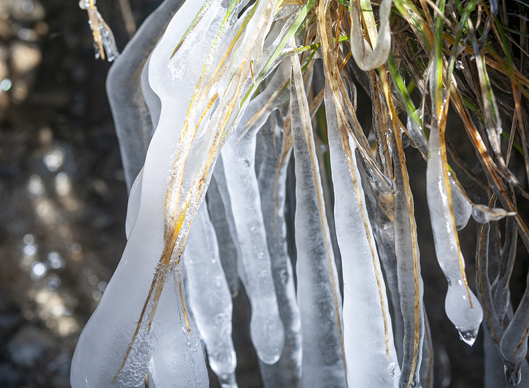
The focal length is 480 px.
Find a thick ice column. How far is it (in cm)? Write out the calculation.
Position in the image: (254, 226)
Edges: (249, 102), (263, 362)
Size in the image = √((263 - 249)² + (362 - 102)²) = 260 px
Actual size ≈ 13.3 cm
Depth = focal length · actual size / size in the image = 480 · 13.3 / 260 = 24.6 cm
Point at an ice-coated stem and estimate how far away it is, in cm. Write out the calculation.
Position in the image: (445, 215)
Edges: (442, 3), (468, 343)
Size in the image = √((468 - 442)² + (343 - 3)²) = 341 px
Actual size ≈ 12.7 cm
Depth = focal length · actual size / size in the image = 480 · 12.7 / 341 = 17.9 cm
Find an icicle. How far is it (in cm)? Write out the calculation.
Position in the image: (314, 256)
Edges: (295, 55), (330, 387)
Size in the image = √((330 - 295)² + (387 - 55)²) = 334 px
Actual size ≈ 16.0 cm
Depth = focal length · actual size / size in the image = 480 · 16.0 / 334 = 23.0 cm
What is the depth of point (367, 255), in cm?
20.2
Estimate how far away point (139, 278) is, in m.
0.192
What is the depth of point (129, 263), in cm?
19.3
